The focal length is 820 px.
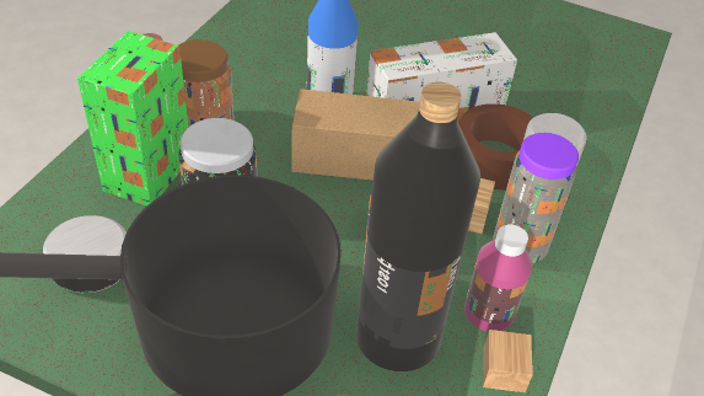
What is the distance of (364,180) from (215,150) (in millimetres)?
202

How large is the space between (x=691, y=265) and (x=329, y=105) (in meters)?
1.558

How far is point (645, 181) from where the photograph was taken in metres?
2.410

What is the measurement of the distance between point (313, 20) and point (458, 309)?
0.386 m

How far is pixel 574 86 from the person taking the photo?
1.164m

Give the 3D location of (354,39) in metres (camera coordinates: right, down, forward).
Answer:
(0.003, -0.192, 1.004)

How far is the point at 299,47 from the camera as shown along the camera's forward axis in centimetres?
118.6

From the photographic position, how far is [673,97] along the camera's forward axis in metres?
2.716

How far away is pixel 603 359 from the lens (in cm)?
194.1

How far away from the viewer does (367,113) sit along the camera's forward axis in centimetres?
97.3

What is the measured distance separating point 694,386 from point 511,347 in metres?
1.324

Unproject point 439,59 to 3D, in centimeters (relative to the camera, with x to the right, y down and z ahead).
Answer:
(10.8, -17.1, 102.0)

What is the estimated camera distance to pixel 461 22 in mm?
1261

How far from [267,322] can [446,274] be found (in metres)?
0.217

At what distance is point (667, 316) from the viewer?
2048 mm

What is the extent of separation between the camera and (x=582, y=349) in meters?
1.958

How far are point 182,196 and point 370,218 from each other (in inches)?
8.47

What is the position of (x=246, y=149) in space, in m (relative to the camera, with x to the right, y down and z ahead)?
(-0.113, -0.052, 0.884)
